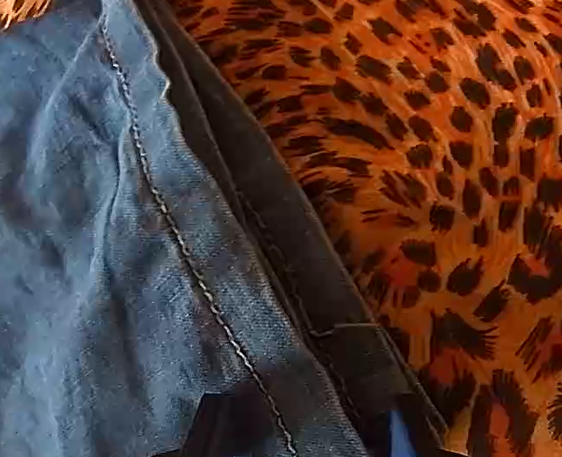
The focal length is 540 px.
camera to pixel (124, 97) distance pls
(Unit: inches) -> Estimated at 6 inches.
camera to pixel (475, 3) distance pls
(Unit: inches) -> Estimated at 5 inches.
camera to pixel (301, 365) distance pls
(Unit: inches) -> Estimated at 5 inches.
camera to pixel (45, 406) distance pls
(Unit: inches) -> Estimated at 6 inches.
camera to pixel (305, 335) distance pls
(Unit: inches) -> Estimated at 5 inches.
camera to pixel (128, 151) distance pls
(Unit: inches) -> Estimated at 6 inches.
